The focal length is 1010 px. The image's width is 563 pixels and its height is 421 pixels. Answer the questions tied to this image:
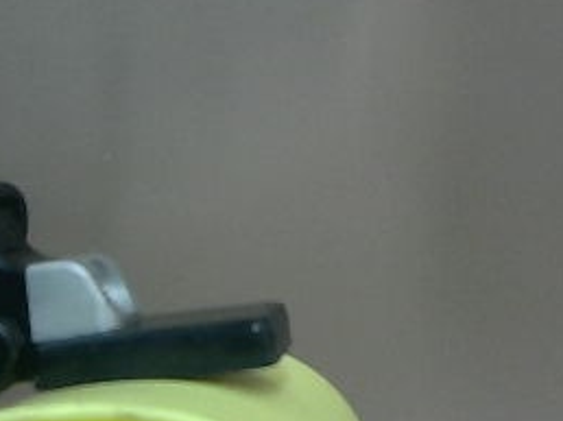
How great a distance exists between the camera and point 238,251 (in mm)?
484

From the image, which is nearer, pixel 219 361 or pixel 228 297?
pixel 219 361

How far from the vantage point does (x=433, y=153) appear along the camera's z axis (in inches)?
17.26

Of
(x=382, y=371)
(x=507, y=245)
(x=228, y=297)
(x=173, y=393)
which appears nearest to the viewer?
(x=173, y=393)

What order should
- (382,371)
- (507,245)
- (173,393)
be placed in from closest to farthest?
(173,393) → (507,245) → (382,371)

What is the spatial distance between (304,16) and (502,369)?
17.9cm

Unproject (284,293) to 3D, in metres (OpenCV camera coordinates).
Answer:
(0.002, 0.038, 0.475)

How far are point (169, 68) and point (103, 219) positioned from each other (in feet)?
0.278

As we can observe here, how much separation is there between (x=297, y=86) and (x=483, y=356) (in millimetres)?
145

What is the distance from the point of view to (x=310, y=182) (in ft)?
1.525

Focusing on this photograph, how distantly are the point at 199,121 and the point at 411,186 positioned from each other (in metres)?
0.112

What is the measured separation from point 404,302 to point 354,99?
9.3 cm

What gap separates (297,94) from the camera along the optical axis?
464mm

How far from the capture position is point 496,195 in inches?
16.85

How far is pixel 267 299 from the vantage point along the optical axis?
47.9 centimetres

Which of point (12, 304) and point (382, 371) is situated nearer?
point (12, 304)

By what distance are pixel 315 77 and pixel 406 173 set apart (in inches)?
2.43

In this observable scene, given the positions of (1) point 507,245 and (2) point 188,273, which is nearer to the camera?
(1) point 507,245

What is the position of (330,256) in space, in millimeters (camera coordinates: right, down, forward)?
(22, 20, 463)

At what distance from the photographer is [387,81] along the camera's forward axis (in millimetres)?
445

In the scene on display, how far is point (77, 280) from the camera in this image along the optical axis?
19.6 cm

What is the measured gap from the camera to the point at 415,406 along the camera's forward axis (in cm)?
45.1

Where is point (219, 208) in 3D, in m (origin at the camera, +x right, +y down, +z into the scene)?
(-0.030, -0.001, 0.487)
